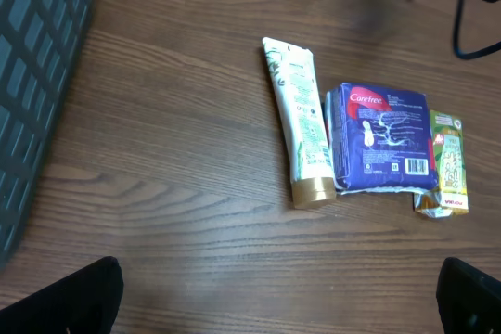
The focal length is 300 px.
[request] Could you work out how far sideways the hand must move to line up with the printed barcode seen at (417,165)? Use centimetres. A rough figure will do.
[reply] right 17
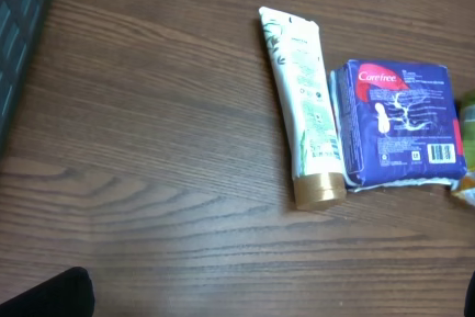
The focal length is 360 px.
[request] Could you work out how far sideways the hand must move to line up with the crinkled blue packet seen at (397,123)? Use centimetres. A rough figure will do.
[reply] right 12
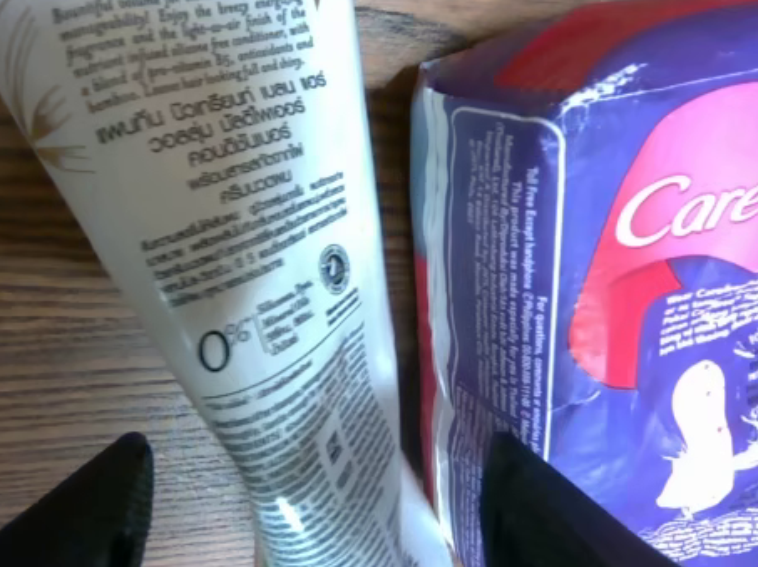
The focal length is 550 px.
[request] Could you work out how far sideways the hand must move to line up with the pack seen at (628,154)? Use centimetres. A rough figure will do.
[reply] right 4
